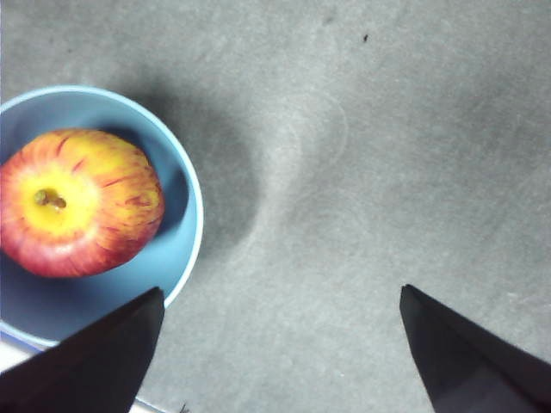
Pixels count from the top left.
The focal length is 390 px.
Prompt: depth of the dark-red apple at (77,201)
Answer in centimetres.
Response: Its depth is about 17.1 centimetres.

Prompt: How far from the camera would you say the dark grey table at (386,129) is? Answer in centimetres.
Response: Somewhere near 23.5 centimetres.

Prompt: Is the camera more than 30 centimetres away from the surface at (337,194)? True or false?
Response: False

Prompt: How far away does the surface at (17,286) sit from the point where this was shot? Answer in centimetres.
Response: Its depth is about 19.6 centimetres.

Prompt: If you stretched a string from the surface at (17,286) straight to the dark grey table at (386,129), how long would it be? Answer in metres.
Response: The distance is about 0.218 metres.

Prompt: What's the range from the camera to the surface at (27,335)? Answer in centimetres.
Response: The camera is 17.8 centimetres from the surface at (27,335).

